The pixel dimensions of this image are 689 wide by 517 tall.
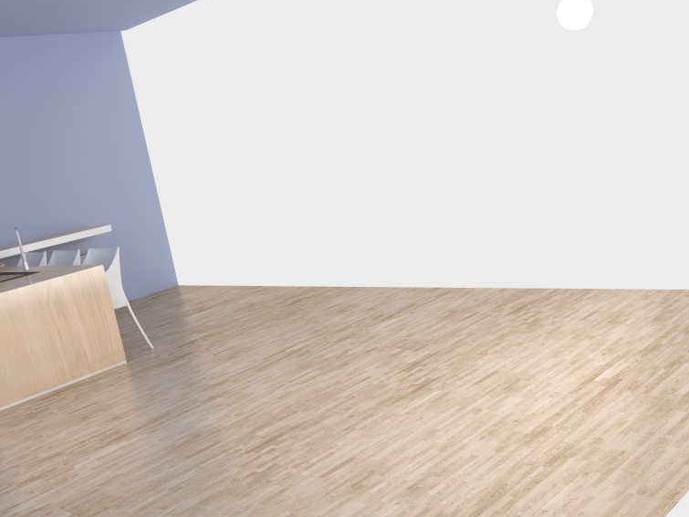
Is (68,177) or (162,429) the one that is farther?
(68,177)

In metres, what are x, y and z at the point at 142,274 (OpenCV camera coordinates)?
(-2.12, 0.17, 8.46)

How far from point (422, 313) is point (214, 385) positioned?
5.16 ft

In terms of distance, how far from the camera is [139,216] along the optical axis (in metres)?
8.46

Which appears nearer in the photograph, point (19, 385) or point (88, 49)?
point (19, 385)

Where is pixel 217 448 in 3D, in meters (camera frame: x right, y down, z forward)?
(-0.59, 0.88, 3.73)

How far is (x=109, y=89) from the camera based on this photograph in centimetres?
824

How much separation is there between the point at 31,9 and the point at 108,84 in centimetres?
171

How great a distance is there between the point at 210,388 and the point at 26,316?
1.42m

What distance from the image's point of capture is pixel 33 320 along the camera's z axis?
5.23 metres

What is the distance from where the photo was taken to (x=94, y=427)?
172 inches

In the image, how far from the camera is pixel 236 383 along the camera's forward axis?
4.71 m

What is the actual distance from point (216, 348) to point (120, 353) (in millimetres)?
690

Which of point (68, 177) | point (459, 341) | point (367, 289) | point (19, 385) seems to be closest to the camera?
point (459, 341)

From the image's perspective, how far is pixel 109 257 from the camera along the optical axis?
607 centimetres

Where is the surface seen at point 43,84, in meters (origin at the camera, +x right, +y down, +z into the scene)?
(-2.87, -1.65, 7.75)

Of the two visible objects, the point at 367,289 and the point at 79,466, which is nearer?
the point at 79,466

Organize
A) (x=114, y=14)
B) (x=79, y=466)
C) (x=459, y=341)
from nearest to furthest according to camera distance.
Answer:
(x=79, y=466), (x=459, y=341), (x=114, y=14)

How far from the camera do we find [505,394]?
3.75m

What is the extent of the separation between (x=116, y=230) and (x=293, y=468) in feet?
18.0

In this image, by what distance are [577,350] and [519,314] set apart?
897 mm

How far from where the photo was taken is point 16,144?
24.8 ft

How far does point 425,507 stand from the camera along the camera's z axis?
9.18 feet
